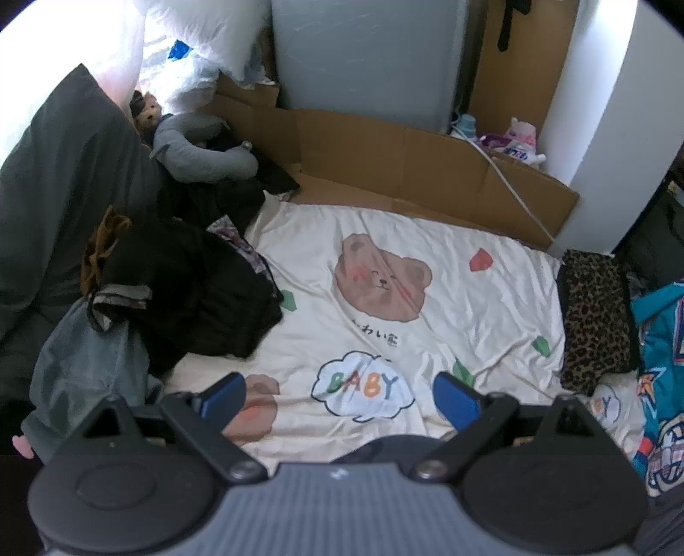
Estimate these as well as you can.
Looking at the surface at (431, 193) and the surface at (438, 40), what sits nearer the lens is the surface at (438, 40).
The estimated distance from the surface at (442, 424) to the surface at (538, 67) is 35 inches.
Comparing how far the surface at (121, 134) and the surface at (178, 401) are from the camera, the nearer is the surface at (178, 401).
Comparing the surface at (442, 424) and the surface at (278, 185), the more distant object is the surface at (278, 185).
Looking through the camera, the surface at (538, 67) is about 21 inches away.
